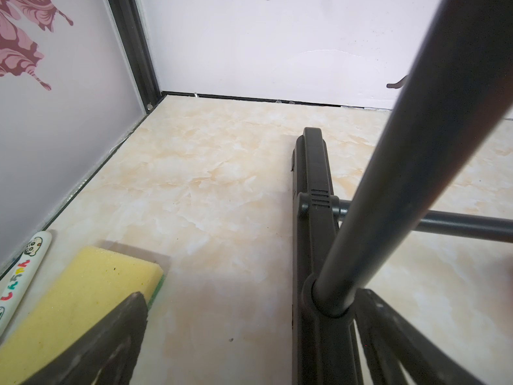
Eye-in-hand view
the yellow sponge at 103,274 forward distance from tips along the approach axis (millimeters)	54
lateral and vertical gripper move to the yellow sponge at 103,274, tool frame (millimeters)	108 to the left; 43 down
